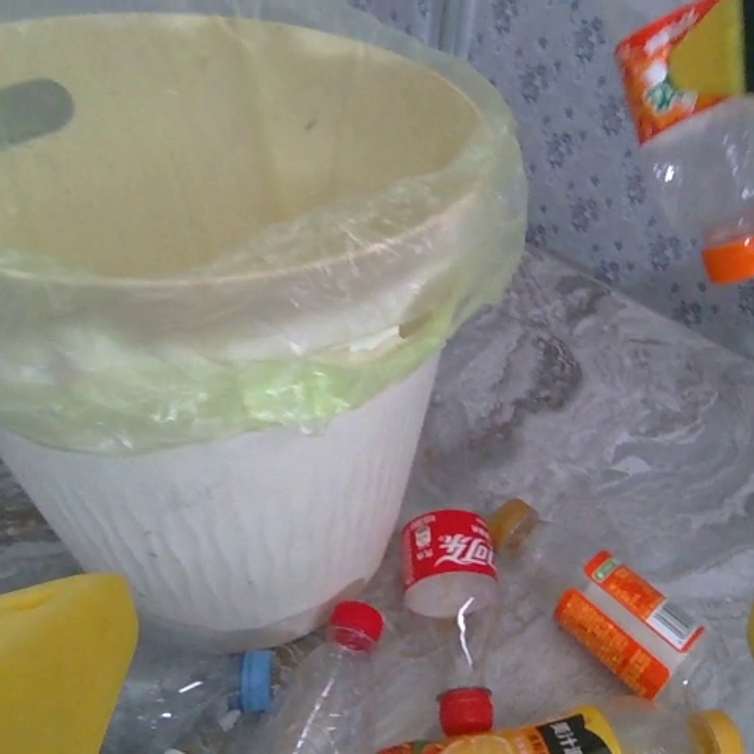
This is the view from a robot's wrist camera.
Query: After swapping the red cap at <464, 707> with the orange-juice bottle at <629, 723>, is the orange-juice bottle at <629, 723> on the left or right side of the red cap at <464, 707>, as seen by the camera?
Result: Left.
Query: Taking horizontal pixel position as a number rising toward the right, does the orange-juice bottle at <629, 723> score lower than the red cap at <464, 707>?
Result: No.
